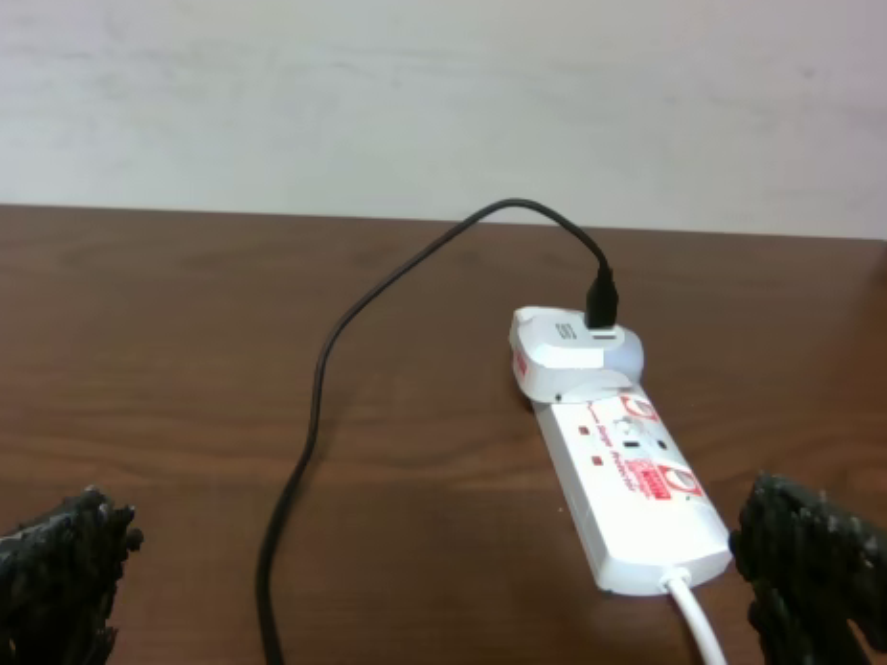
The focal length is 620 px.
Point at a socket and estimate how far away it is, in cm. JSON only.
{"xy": [629, 481], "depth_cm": 29.4}
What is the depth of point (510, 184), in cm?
60.4
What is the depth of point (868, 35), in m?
0.55
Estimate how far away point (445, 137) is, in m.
0.58
